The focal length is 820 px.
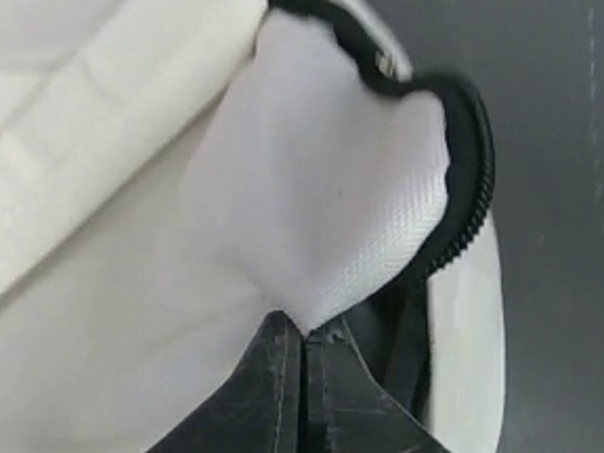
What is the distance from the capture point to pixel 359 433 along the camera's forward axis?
0.089 metres

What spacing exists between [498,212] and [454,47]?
0.084 metres

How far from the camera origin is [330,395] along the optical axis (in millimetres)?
102

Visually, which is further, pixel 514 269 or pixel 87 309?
pixel 514 269

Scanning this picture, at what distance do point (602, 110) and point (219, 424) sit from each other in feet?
1.172

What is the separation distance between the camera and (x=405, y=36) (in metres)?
0.398

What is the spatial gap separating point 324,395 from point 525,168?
31.1 cm

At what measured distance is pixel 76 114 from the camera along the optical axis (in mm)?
309

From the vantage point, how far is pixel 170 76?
309mm

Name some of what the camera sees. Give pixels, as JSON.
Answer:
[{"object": "black zipper", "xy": [460, 164]}]

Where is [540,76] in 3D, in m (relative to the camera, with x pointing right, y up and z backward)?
(0.117, 0.074, -0.403)

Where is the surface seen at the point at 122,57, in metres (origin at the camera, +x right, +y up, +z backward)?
(-0.068, 0.064, -0.309)

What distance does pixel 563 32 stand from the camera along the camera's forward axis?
0.410m

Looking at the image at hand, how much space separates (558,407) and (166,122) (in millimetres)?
215

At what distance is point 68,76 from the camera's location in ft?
1.016

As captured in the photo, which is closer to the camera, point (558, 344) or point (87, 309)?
point (87, 309)

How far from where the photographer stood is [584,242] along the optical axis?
0.388m
